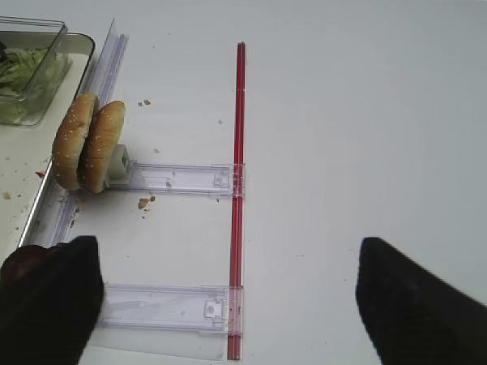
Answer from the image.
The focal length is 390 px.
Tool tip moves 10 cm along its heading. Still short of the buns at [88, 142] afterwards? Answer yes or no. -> Yes.
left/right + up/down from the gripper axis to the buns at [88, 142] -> Left: 4.7 in; down: 1.5 in.
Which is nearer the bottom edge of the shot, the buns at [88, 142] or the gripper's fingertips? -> The gripper's fingertips.
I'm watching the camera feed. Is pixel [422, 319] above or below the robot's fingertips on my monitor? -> Below.
